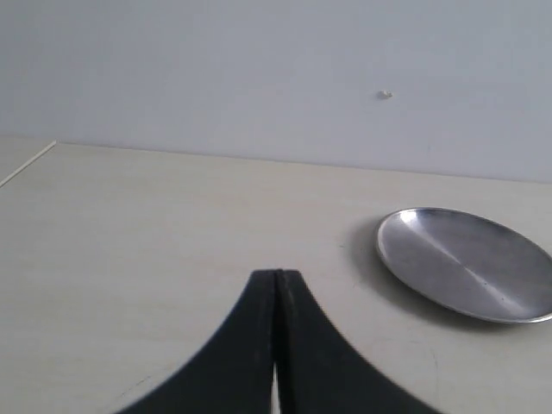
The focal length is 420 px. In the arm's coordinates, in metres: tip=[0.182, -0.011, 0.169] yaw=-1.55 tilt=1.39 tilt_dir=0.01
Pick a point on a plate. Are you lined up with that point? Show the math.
Plate: at (469, 263)
Where the gripper would land, going straight down: below the picture
Offset right in the picture ~ 0.238 m
Offset up in the picture ~ 0.290 m
Picture right, in the arm's axes = (cos(yaw), sin(yaw)) = (cos(-1.55), sin(-1.55)) = (0.021, -1.000)
Picture up, in the arm's axes = (-sin(yaw), cos(yaw)) = (1.000, 0.021)
Move = offset right * picture right + offset up * picture up = 0.238 * (0.021, -1.000) + 0.290 * (1.000, 0.021) = (0.295, -0.232) m
Target = tip + move = (0.182, -0.011) + (0.295, -0.232) = (0.477, -0.243) m
Distance to move = sqrt(0.295**2 + (-0.232)**2) = 0.375 m
Lined up (within 0.02 m)? 0.375 >= 0.02, so no
